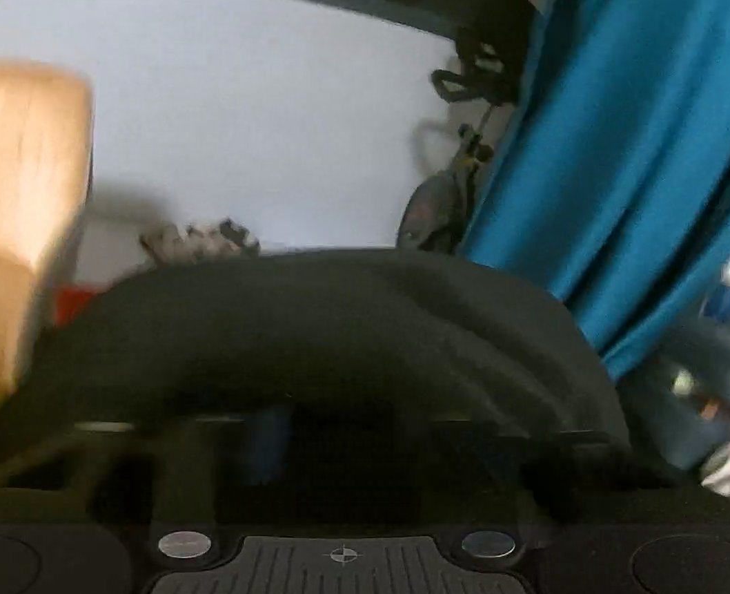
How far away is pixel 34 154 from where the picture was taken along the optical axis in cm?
76.8

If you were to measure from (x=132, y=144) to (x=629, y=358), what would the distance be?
1.721 m

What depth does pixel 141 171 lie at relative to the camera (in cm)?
173.3

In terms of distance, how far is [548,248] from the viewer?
1.498 feet

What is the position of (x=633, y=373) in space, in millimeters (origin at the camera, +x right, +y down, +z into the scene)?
(318, 93, 554)

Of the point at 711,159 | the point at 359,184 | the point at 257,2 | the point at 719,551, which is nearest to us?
the point at 719,551

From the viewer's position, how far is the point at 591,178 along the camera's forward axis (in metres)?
0.406

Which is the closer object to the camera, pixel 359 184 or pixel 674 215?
pixel 674 215

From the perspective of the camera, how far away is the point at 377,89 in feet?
5.441

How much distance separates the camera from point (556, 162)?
0.427m

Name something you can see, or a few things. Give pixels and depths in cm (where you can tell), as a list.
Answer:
- garment (348, 336)
- blue curtain (693, 65): 32.6 cm

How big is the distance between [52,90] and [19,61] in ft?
3.510

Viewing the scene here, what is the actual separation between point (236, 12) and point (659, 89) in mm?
1515

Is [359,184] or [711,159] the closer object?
[711,159]

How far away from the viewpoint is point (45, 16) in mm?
1372

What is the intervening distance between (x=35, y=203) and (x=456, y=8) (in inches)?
54.88

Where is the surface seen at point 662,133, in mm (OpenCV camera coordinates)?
(242, -127, 354)

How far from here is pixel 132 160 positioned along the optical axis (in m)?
1.707
